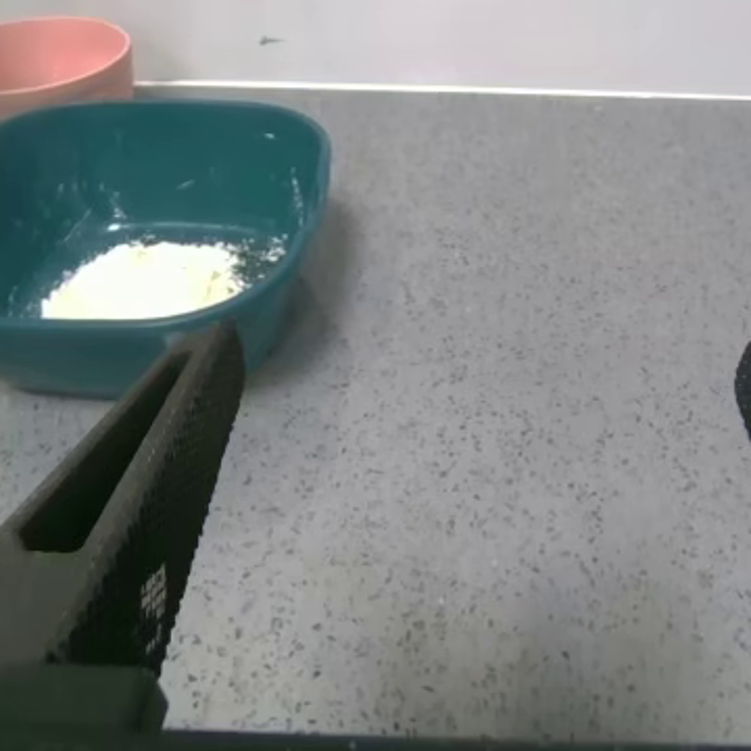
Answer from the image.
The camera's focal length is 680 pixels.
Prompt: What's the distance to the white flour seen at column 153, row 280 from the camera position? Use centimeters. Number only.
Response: 41

